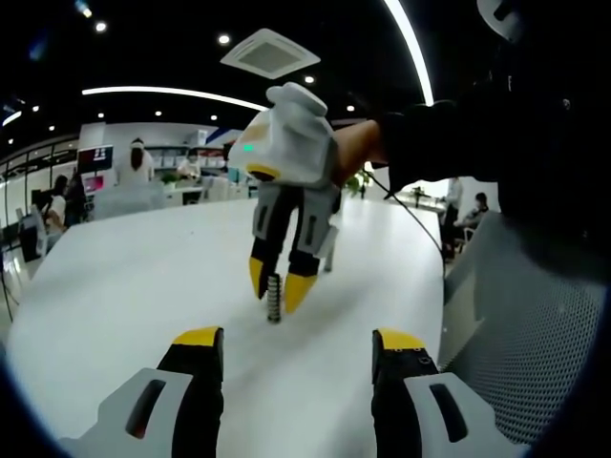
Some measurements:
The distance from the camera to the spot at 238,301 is 10 inches.
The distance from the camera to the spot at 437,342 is 7 inches.
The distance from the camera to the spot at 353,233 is 25 inches.
